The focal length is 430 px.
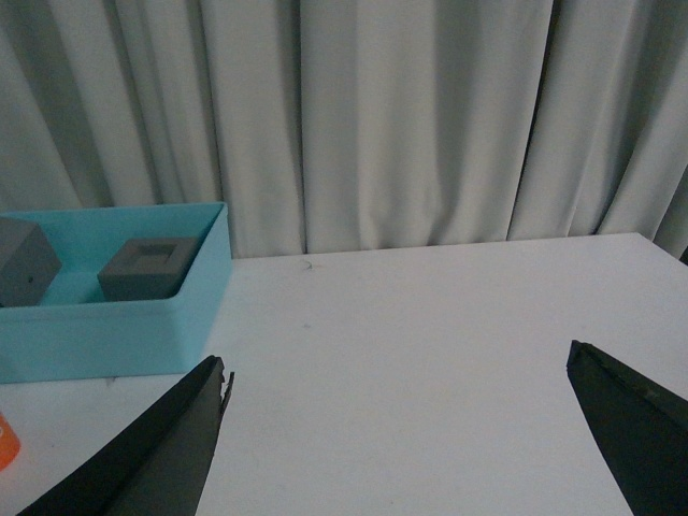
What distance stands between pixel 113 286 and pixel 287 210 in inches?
10.01

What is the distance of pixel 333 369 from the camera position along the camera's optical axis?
0.465 metres

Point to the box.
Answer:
(109, 324)

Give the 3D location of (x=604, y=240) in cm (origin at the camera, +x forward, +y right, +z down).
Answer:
(69.1, 42.3, -3.7)

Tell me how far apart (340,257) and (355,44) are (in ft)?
0.987

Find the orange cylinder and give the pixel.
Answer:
[5, 443]

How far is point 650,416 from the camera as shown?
76 mm

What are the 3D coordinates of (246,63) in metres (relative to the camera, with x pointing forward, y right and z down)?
(0.510, -0.117, -0.239)

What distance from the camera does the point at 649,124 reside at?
591 millimetres

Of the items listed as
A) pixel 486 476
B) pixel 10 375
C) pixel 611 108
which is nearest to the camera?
pixel 486 476

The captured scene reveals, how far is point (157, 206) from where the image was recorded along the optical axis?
0.594 metres

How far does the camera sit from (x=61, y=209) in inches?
24.08

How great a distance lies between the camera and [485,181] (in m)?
0.633

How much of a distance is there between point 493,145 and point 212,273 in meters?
0.418

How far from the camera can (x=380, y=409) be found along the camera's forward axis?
1.372 ft

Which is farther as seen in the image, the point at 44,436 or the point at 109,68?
the point at 109,68

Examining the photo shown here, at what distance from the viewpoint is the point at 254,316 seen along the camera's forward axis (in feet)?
1.791

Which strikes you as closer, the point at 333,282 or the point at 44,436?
the point at 44,436

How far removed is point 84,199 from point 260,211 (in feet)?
0.844
